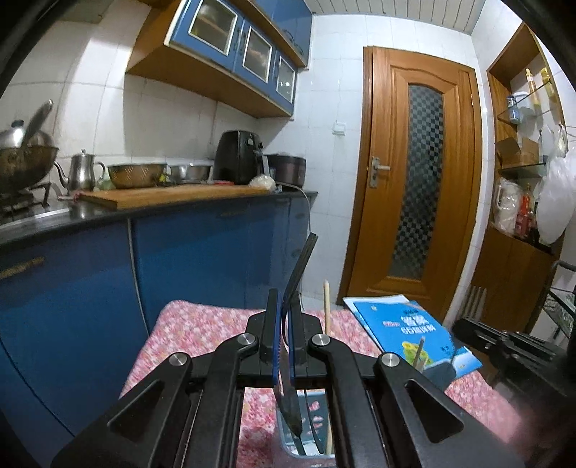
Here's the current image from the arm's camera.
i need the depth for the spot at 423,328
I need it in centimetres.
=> That's 39.2 cm.
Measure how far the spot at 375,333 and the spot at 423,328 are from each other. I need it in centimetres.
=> Looks like 13.1 cm.
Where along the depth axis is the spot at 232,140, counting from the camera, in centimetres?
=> Maybe 98.6 cm.
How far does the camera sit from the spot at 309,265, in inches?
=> It's roughly 63.3 in from the lens.
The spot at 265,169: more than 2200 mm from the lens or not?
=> nope
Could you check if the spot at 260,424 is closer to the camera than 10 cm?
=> nope
